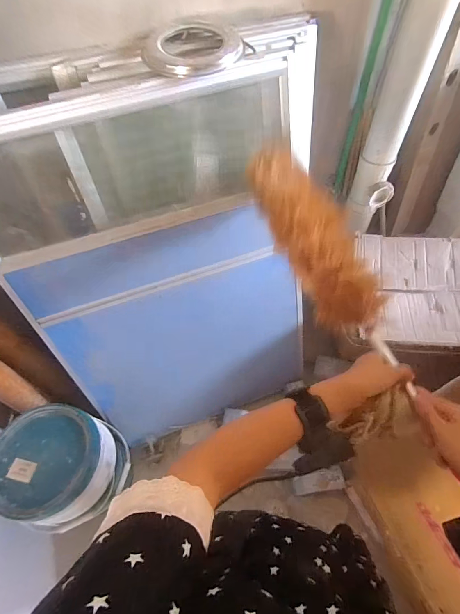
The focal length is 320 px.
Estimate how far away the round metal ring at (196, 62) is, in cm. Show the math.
Edges: (141, 56), (243, 41)
True span ≈ 21.8 cm
Span in the image = √((243 − 141)² + (56 − 41)²) = 103 px
Distance = focal length × true span / span in the image = 320 × 21.8 / 103 = 67.7 cm
